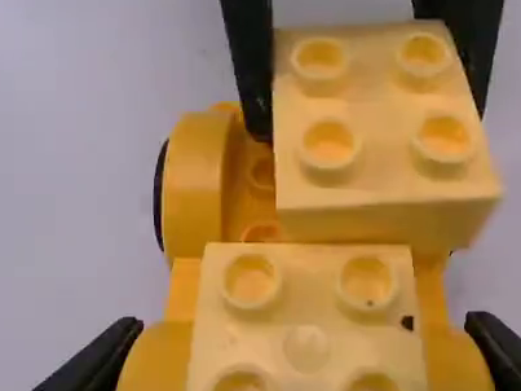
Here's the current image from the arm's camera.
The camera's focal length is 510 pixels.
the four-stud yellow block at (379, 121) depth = 0.082m
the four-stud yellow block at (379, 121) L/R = Right
